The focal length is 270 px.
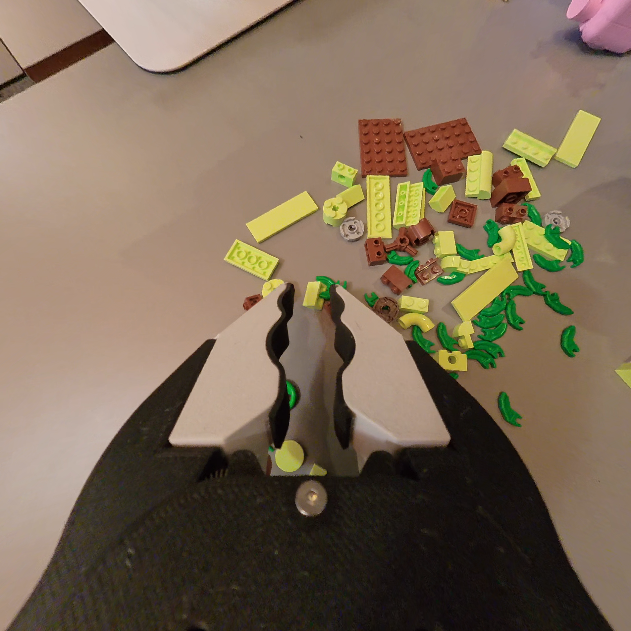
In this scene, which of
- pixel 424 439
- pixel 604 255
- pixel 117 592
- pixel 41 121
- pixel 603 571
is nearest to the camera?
pixel 117 592

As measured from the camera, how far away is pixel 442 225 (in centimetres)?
18.3

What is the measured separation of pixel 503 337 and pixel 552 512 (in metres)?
0.096

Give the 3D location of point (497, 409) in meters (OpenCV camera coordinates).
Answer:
(0.107, 0.055, 0.155)

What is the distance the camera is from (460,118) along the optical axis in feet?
0.652

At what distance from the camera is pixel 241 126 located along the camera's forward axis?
0.203m

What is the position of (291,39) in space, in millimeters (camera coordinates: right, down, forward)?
(-19, -229, 222)

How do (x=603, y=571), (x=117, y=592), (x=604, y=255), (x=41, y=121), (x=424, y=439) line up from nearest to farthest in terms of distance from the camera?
(x=117, y=592) < (x=424, y=439) < (x=603, y=571) < (x=604, y=255) < (x=41, y=121)

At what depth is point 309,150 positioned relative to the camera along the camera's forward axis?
198 mm

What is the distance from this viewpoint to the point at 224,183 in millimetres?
192

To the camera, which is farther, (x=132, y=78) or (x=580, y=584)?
(x=132, y=78)

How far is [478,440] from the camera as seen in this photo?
0.064 m

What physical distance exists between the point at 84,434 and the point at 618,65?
0.464 metres

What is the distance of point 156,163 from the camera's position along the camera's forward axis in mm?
196

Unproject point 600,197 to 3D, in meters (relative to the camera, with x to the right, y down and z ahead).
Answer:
(0.200, -0.083, 0.186)

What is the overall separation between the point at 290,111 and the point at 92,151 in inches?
5.95

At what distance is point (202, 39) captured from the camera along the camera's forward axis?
8.57 inches

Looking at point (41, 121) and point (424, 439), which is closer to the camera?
point (424, 439)

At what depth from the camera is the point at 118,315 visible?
0.559 feet

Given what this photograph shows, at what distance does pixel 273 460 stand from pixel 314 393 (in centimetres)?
4.3

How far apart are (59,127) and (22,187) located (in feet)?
0.180

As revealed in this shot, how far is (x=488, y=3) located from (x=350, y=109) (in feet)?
0.541

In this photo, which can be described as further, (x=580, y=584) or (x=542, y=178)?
(x=542, y=178)
